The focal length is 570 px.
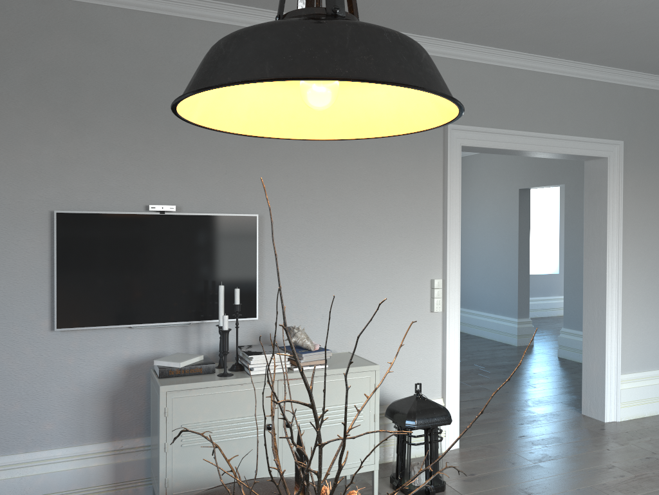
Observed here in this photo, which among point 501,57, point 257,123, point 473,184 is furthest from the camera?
point 473,184

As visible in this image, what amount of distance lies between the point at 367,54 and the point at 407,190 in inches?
117

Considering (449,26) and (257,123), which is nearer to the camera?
(257,123)

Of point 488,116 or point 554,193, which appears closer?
point 488,116

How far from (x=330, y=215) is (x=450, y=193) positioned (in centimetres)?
87

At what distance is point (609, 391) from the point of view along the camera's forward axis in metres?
4.48

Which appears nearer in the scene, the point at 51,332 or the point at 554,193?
the point at 51,332

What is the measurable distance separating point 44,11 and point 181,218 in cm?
123

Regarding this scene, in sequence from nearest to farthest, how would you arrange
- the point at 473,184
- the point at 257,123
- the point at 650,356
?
1. the point at 257,123
2. the point at 650,356
3. the point at 473,184

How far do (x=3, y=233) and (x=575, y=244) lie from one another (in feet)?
19.5

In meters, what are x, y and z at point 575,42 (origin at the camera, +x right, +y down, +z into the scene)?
(1.63, -1.33, 3.78)

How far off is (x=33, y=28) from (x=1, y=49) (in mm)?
186

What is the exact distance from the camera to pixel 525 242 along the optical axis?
24.9 ft

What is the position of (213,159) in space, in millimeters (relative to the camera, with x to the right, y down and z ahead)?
(-653, -476, 3228)

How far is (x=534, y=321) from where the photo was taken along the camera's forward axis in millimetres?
9670

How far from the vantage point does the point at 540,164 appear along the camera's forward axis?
23.6ft

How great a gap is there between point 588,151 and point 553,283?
6.56 metres

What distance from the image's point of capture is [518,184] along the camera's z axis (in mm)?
7558

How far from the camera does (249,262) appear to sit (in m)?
3.28

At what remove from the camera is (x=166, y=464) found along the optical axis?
2.64m

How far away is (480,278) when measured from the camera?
27.2 feet

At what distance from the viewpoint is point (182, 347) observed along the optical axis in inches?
125

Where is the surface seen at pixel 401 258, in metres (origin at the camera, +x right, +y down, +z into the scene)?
(0.47, 0.09, 3.73)
